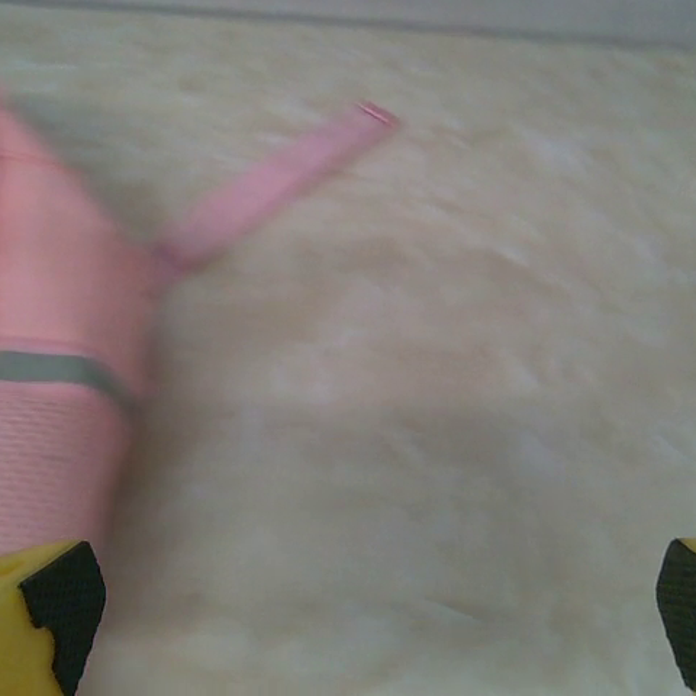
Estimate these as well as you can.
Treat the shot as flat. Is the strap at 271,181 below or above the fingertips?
above
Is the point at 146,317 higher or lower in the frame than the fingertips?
higher
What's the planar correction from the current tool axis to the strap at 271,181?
left by 5.9 cm, then up by 2.2 cm
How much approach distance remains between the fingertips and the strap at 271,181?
around 25.3 cm
